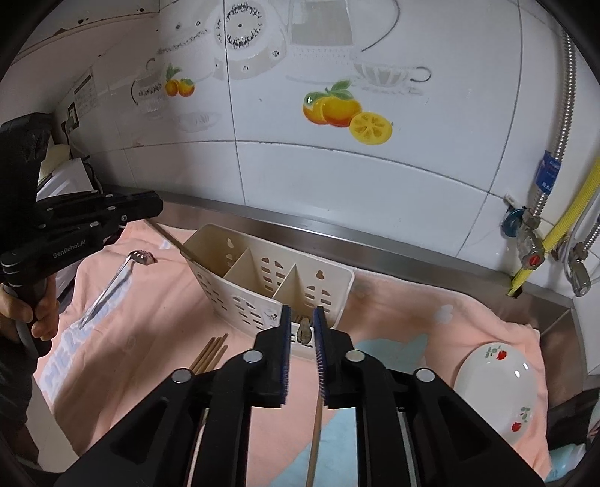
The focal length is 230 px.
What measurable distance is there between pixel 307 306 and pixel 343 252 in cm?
8.7

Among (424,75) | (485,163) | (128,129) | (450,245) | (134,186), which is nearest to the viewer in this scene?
(424,75)

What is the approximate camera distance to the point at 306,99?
21.1 centimetres

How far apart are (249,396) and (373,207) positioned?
10.35 inches

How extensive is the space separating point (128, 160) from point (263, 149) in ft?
1.209

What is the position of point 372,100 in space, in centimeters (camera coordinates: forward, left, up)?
(18.7, -7.4, 15.6)

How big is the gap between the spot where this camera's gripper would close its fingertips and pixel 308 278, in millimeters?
133

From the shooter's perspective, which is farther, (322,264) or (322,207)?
(322,207)

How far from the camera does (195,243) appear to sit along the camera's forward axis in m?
0.265

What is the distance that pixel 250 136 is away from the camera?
0.875 ft

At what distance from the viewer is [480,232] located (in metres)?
0.231

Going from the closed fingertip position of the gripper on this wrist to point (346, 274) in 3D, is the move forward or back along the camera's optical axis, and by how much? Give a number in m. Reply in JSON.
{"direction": "forward", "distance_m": 0.099}

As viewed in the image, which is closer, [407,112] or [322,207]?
[407,112]

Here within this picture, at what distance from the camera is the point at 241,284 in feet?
0.929

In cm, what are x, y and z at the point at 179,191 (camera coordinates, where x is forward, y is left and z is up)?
(39.2, 23.3, 12.3)

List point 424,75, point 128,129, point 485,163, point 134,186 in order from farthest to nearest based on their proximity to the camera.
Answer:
point 134,186 → point 128,129 → point 485,163 → point 424,75

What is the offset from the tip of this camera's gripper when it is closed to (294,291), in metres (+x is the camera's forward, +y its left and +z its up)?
(0.146, 0.007, -0.007)

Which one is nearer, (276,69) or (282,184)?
(276,69)

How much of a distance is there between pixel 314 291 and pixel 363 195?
0.432 feet

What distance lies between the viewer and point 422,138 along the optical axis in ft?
0.636

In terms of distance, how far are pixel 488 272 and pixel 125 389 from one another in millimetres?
574

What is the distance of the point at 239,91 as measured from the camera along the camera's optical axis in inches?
8.82

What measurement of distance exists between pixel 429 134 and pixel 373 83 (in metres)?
0.077

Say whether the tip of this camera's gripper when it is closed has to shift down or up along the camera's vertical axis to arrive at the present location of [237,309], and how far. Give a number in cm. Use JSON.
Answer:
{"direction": "down", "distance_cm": 3.0}

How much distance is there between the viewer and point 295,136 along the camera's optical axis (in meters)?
0.248

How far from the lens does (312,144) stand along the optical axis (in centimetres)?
24.9

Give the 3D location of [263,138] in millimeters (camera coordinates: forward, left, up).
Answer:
(263, 45, 147)
